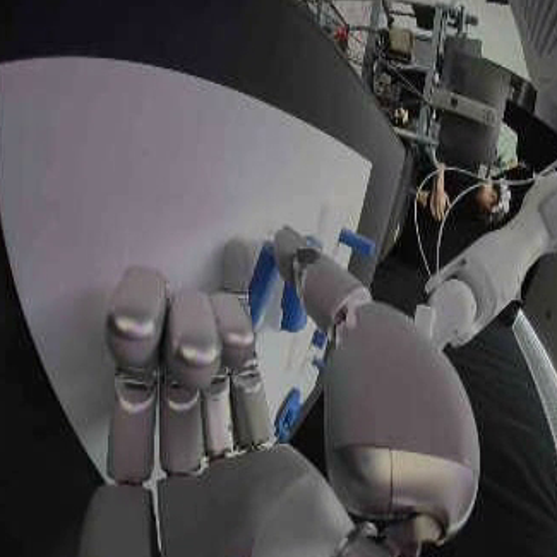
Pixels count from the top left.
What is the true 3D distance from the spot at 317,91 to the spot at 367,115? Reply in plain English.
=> Just about 0.137 metres.
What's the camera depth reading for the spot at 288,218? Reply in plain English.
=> 0.180 metres or so.
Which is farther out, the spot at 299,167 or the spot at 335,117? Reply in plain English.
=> Looks like the spot at 335,117.
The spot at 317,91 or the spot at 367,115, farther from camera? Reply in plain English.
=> The spot at 367,115 is farther.
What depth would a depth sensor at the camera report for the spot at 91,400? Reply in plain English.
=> Approximately 0.082 metres.
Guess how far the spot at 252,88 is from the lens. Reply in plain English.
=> 0.115 metres.
